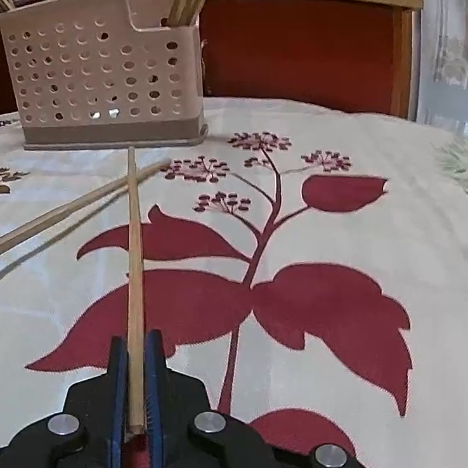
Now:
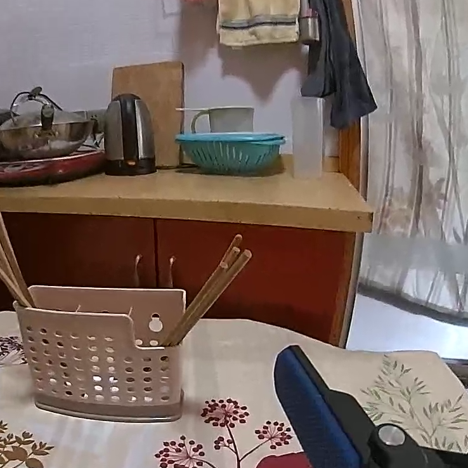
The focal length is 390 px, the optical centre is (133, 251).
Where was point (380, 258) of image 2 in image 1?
[436, 108]
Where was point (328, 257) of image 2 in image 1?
[377, 43]
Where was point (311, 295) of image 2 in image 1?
[363, 81]
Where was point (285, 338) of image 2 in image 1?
[336, 109]
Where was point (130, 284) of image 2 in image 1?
hidden
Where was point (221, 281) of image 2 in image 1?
out of view
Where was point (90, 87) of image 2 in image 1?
out of view
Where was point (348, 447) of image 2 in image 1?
on the gripper
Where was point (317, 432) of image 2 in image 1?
on the gripper
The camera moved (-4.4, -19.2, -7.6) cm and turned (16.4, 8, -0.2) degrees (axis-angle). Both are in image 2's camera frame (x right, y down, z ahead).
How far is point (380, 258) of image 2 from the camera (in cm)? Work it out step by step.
In image 1: (436, 108)
Lens distortion: too large to triangulate
Depth by eye ≈ 124.5 cm
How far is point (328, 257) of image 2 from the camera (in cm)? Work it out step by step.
In image 1: (377, 43)
Lens distortion: too large to triangulate
Depth by eye ≈ 63.3 cm
